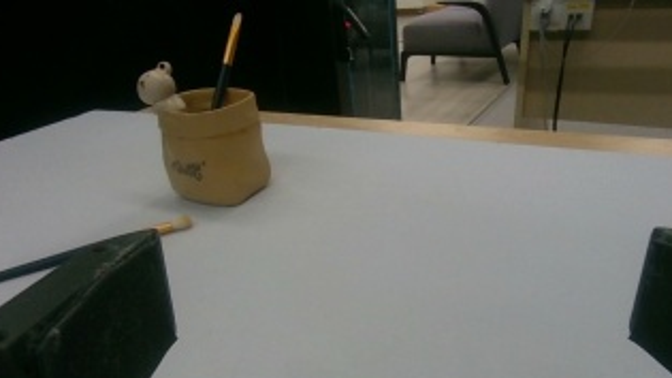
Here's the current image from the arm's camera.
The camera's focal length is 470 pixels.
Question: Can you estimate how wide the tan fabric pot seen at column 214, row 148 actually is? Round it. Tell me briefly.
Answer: Somewhere near 8 cm.

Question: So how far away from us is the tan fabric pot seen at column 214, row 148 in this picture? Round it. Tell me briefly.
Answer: Maybe 35 cm.

